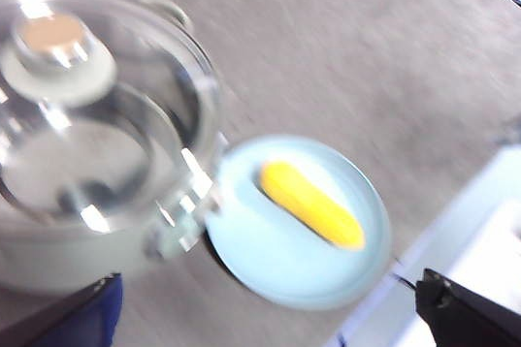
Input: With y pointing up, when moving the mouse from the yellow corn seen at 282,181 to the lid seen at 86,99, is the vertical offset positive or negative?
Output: Positive.
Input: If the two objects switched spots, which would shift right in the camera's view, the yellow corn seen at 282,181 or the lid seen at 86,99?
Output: The lid.
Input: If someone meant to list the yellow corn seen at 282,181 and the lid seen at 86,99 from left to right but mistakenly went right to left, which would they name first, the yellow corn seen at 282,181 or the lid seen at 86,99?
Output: The yellow corn.
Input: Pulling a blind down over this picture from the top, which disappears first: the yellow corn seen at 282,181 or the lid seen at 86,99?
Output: The lid.
